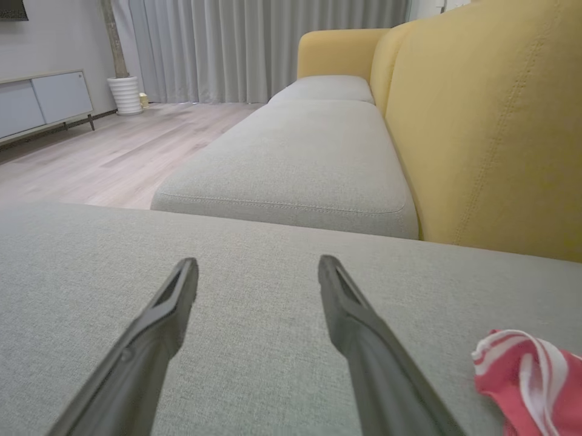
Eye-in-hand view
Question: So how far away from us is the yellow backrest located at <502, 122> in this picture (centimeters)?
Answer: Roughly 43.4 cm from the viewpoint.

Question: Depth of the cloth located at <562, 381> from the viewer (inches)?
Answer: That's 7.3 in.

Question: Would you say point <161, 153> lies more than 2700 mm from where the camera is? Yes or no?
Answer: No.

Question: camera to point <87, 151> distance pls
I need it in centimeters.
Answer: Looks like 202.9 cm.

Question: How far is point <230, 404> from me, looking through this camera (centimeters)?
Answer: The camera is 19.4 cm from point <230, 404>.

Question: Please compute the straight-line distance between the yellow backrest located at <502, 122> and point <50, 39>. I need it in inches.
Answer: Approximately 135.9 in.

